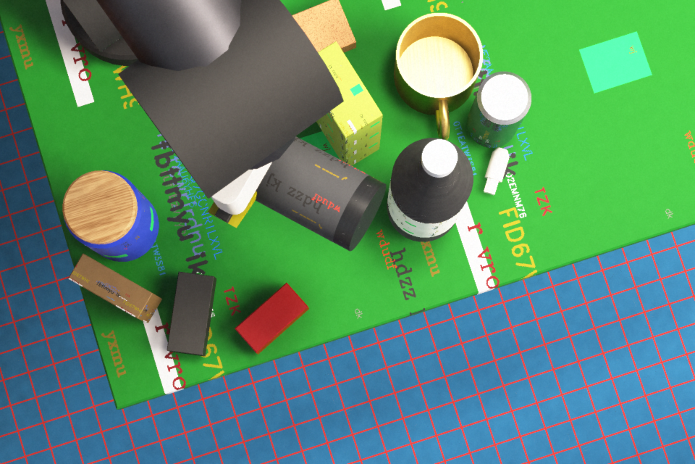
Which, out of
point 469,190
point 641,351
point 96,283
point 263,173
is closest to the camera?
point 263,173

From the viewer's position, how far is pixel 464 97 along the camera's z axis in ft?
5.000

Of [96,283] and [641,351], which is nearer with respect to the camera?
[96,283]

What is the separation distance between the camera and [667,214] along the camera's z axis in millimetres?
1549

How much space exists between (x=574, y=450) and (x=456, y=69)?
864 millimetres

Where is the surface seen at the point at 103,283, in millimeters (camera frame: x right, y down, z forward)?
(-242, 51, 1465)

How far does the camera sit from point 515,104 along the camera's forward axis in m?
1.427

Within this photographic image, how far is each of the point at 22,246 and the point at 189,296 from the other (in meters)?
0.834

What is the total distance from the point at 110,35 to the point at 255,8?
517 mm

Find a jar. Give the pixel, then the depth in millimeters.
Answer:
(110, 215), 1396 millimeters

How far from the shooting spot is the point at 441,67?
5.132 feet

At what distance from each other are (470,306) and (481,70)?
0.747 metres

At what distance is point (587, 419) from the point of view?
2.236 meters

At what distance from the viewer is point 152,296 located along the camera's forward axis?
147.2 centimetres

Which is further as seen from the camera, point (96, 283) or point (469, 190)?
point (96, 283)

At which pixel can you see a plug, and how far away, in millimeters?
[496, 170], 1542 millimeters

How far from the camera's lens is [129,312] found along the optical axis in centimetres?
146.2

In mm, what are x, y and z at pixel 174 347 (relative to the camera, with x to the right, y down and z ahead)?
(-177, 118, 1503)

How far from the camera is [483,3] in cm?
157.7
